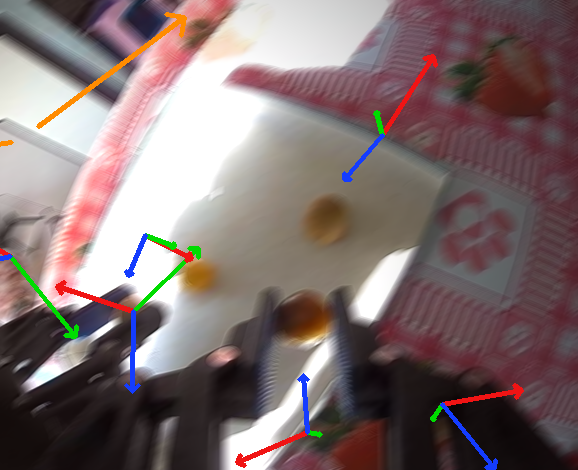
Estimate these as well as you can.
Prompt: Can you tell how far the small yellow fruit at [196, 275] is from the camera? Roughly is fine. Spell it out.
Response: nineteen centimetres

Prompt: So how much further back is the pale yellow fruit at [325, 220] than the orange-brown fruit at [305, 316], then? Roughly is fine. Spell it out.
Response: four centimetres

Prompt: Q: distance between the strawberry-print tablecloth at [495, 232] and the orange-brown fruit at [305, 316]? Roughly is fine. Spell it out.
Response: twelve centimetres

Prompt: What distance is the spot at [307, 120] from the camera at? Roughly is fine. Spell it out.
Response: seventeen centimetres

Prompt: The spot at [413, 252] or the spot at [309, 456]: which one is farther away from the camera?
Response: the spot at [309, 456]

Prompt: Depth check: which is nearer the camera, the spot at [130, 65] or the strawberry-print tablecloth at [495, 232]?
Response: the strawberry-print tablecloth at [495, 232]

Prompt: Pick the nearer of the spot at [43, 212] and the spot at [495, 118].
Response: the spot at [495, 118]

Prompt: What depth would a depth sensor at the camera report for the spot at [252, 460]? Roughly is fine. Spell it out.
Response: sixteen centimetres

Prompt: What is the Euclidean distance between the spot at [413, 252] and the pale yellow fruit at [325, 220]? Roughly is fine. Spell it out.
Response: five centimetres

